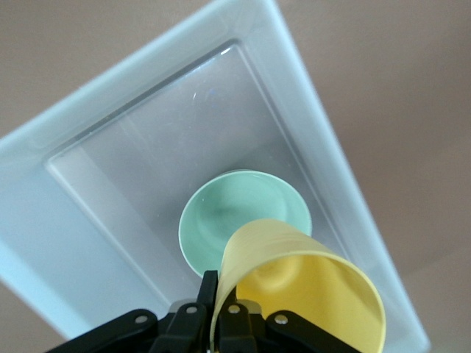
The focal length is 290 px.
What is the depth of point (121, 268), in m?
0.300
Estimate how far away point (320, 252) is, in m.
0.120
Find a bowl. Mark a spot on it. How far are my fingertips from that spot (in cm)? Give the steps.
Where the fingertips would meet: at (219, 287), depth ≈ 16.4 cm
Bowl: at (236, 213), depth ≈ 30.2 cm
Ahead = object depth − fingertip depth = 30.2 − 16.4 = 13.8 cm
Right of the fingertips ≈ 0.9 cm
Down from the fingertips ≈ -2.6 cm
Straight-line distance = √(ahead² + right² + down²) = √(13.8² + 0.9² + (-2.6)²) = 14.1 cm
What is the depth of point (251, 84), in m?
0.260
